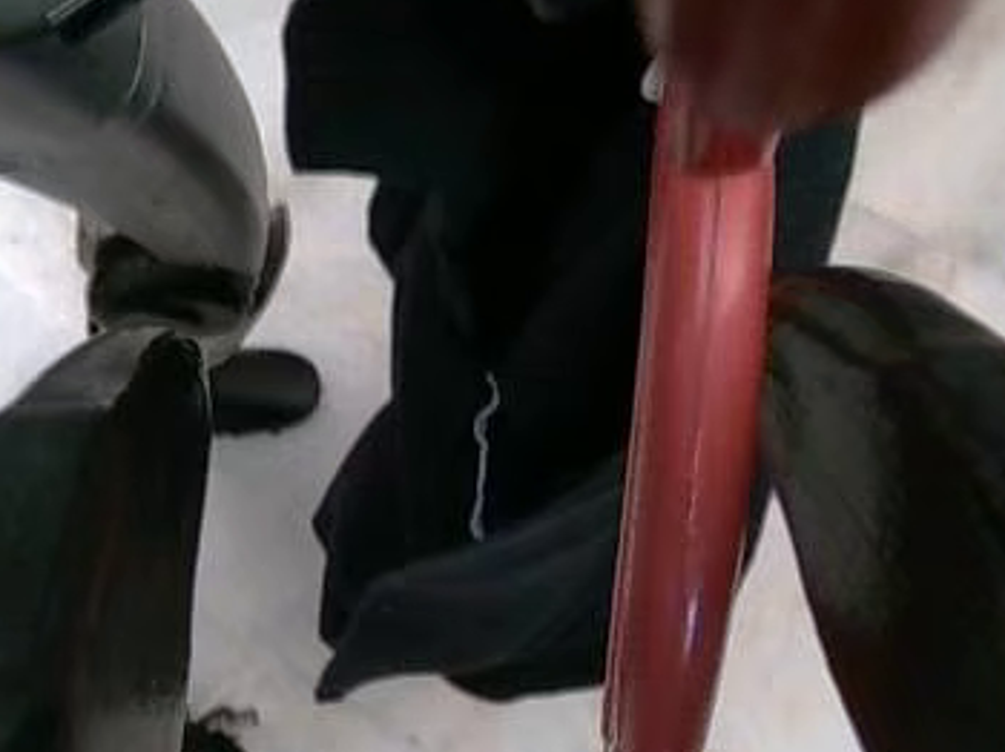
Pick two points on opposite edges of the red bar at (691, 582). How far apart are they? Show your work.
Actual span ≈ 1.0 cm
Endpoints: (619, 576), (734, 587)
Span in the image = √((734 − 619)² + (587 − 576)²) = 116 px
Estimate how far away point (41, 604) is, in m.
0.060
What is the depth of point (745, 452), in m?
0.094
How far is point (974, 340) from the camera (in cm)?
8.1
